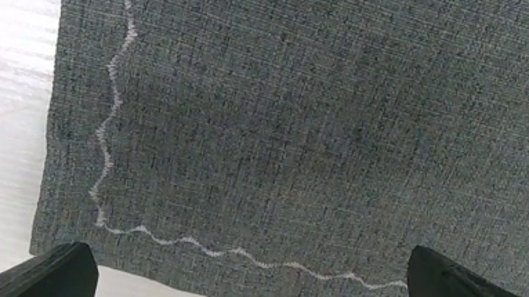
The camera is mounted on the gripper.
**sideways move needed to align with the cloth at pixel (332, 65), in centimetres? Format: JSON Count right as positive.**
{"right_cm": 2.6}

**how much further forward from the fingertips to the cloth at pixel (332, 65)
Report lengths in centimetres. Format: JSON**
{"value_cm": 6.4}

